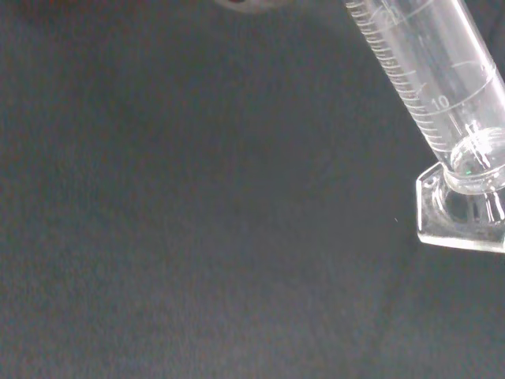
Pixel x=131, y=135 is 0.0 cm above the tabletop.
